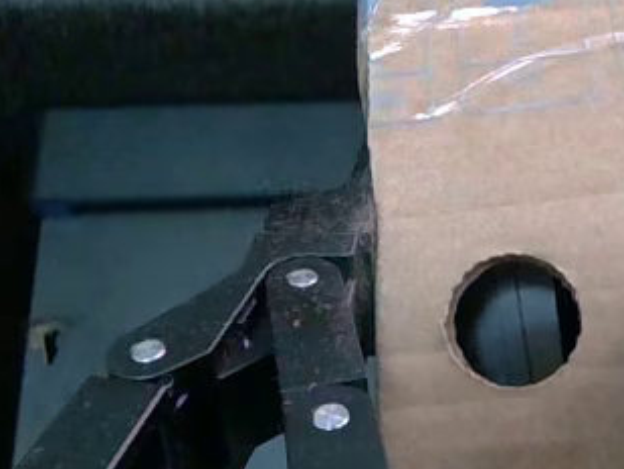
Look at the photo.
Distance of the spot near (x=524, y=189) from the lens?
0.132 meters.
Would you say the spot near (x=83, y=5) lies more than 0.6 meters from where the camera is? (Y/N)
N
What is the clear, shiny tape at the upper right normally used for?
Sealing packages
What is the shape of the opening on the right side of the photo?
The opening is approximately circular.
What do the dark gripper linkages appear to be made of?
Black-coated metal
